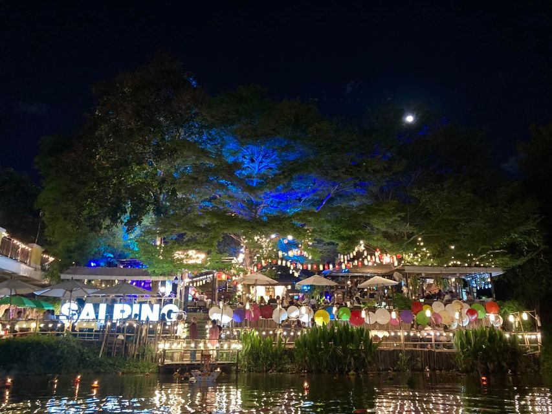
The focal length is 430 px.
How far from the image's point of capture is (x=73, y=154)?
2308 cm

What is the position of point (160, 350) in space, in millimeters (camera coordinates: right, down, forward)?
(-3760, 4700, 13992)

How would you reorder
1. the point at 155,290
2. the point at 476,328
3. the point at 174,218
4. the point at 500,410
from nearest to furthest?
the point at 500,410 → the point at 476,328 → the point at 174,218 → the point at 155,290

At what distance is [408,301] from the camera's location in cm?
1794

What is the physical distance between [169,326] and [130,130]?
1097 centimetres

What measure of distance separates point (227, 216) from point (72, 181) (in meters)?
11.2

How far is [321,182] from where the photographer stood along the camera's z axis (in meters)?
20.4

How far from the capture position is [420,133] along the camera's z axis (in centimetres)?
2652

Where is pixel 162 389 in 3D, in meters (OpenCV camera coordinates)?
(-2.88, 4.61, 10.82)

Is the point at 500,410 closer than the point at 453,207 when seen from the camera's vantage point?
Yes

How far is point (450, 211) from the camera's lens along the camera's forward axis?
20781 millimetres

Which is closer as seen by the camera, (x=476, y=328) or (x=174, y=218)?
(x=476, y=328)

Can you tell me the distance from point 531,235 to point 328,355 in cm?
1397

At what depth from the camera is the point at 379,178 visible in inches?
832

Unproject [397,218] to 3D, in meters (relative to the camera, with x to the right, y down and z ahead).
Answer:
(5.65, 0.53, 20.00)

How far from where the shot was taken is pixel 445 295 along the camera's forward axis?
61.3 ft

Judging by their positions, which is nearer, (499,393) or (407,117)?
(499,393)

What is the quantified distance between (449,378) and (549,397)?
11.2 feet

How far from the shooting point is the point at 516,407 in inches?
344

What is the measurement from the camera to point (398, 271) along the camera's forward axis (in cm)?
1988

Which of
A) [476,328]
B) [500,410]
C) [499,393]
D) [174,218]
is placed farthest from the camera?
[174,218]

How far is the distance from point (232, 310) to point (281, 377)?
2.92m

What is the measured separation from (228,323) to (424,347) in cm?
710
